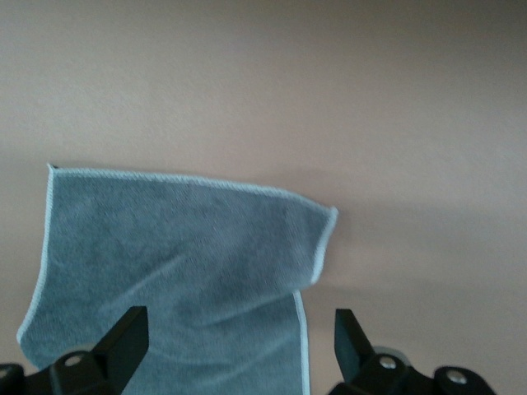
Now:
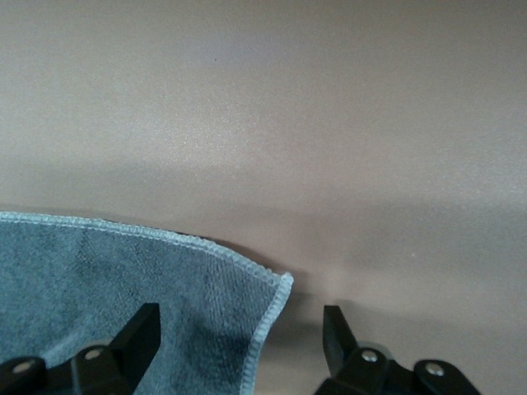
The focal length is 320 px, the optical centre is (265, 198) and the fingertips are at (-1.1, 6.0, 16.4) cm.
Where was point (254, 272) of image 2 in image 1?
[313, 208]
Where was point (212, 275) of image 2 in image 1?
[284, 212]
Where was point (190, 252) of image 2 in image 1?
[267, 197]
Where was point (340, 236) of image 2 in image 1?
[365, 188]
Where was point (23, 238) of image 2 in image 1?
[140, 190]
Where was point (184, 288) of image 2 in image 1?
[262, 222]
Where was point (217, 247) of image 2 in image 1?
[288, 193]
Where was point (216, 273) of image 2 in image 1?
[288, 211]
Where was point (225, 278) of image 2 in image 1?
[294, 214]
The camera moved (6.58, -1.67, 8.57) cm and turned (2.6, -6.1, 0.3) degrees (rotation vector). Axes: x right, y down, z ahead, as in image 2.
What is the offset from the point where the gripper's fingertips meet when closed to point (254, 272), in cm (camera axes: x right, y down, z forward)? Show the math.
Match in image 1: (313, 208)
Lens distortion: small
Without the rotation = (313, 208) rotated by (-2.6, 6.1, -0.3) degrees = (349, 223)
Disparity in x = 349 - 254 = 95 px
Pixels from centre = 349 - 265 = 84 px
Depth = (focal length * move right - pixels from centre * move ahead) / disparity = (320 * 6.58 - 84 * 8.57) / 95 = (2105.6 - 719.88) / 95 = 1385.72 / 95 = 14.6 cm
Right of the camera = (x - centre x) * depth / focal length = (254 - 265) * 14.6 / 320 = -0.5 cm
Down from the camera = (y - centre y) * depth / focal length = (272 - 198) * 14.6 / 320 = 3.4 cm
Offset = (right, down, depth) - fingertips = (-0.5, 3.4, 14.6) - (-1.1, 6.0, 16.4) = (0.6, -2.6, -1.8) cm
Would closing now pinch that exact spot? no
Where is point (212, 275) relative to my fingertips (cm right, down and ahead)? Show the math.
Match in image 1: (284, 212)
Lens distortion: small
Without the rotation = (284, 212) rotated by (-2.6, 6.1, -0.3) degrees = (319, 227)
Disparity in x = 319 - 212 = 107 px
Pixels from centre = 319 - 265 = 54 px
Depth = (focal length * move right - pixels from centre * move ahead) / disparity = (320 * 6.58 - 54 * 8.57) / 107 = (2105.6 - 462.78) / 107 = 1642.82 / 107 = 15.4 cm
Right of the camera = (x - centre x) * depth / focal length = (212 - 265) * 15.4 / 320 = -2.6 cm
Down from the camera = (y - centre y) * depth / focal length = (275 - 198) * 15.4 / 320 = 3.7 cm
Offset = (right, down, depth) - fingertips = (-2.6, 3.7, 15.4) - (-1.1, 6.0, 16.4) = (-1.5, -2.3, -1.0) cm
Would closing now pinch that exact spot? no
